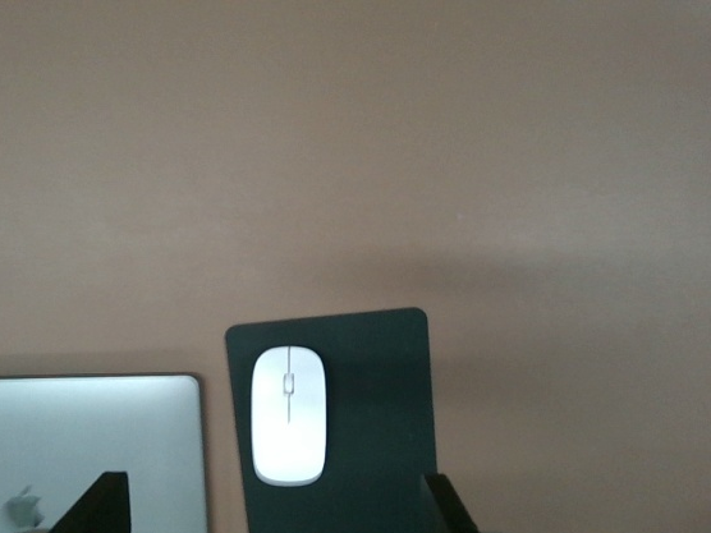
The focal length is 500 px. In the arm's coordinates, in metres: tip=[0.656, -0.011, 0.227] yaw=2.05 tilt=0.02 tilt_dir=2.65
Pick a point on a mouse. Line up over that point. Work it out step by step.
Mouse: at (289, 386)
Where the gripper would land: (289, 367)
Gap right in the picture ≈ 0.000 m
Gap up in the picture ≈ -0.015 m
Picture right, in the arm's axes = (cos(yaw), sin(yaw)) = (cos(2.05), sin(2.05)) = (-0.461, 0.887)
Picture up, in the arm's axes = (-sin(yaw), cos(yaw)) = (-0.887, -0.461)
Move = gap right × picture right + gap up × picture up = 0.000 × (-0.461, 0.887) + (-0.015) × (-0.887, -0.461) = (0.013, 0.007) m
New position = tip + move = (0.656, -0.011) + (0.013, 0.007) = (0.669, -0.004) m
Length of the move = √(0.013² + 0.007²) = 0.015 m
Lined up to begin with (within 0.02 m)? 0.015 < 0.02, so yes
